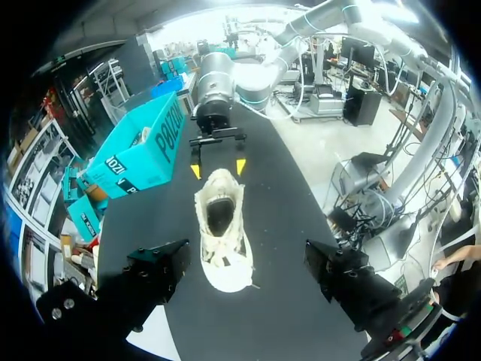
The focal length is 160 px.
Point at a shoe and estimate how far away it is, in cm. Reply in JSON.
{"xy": [222, 238], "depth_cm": 23.7}
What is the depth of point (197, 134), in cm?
56.9
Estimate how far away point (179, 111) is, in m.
0.590
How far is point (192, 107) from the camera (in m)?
1.266
